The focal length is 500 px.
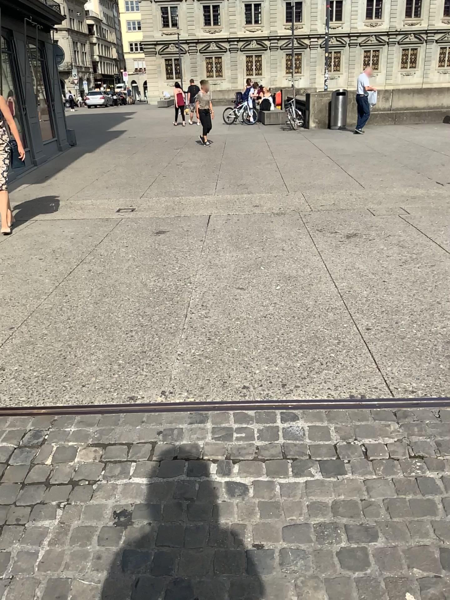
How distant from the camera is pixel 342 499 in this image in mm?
1878

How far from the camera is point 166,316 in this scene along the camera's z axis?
11.6ft

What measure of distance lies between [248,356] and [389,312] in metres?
1.17

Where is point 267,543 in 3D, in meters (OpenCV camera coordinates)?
(0.15, 0.86, 1.71)

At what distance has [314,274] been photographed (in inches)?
168

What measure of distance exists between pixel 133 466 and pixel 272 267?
272 centimetres

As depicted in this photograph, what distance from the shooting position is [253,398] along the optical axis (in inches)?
100

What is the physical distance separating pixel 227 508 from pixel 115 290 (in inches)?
99.6

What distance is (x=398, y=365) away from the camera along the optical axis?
9.13ft

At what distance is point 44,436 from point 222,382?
931 mm

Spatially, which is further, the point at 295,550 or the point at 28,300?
the point at 28,300

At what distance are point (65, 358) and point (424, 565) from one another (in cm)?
217

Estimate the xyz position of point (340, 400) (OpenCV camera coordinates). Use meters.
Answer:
(0.58, 0.53, 2.48)

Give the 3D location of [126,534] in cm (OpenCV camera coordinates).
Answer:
(-34, 85, 176)

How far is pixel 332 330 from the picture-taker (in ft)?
10.6

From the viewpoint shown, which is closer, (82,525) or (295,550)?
(295,550)

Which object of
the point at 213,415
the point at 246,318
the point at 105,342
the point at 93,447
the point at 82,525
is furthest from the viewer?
the point at 246,318

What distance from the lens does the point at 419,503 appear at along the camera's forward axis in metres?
1.83

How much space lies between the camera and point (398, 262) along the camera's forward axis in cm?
446

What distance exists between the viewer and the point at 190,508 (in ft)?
6.10

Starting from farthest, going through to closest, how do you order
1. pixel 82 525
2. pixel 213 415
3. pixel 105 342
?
pixel 105 342
pixel 213 415
pixel 82 525

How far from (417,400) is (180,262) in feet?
9.07

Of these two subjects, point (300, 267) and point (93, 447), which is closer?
point (93, 447)
